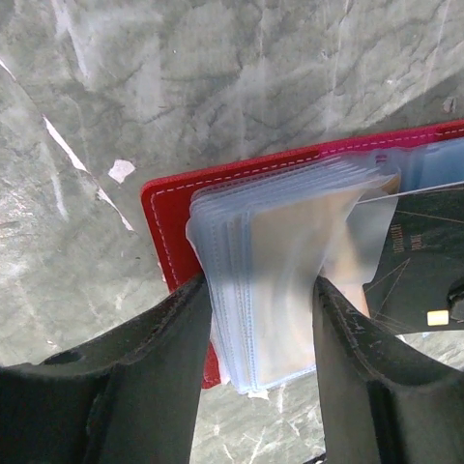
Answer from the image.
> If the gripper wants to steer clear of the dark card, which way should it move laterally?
left
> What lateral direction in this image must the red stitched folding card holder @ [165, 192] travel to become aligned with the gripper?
right
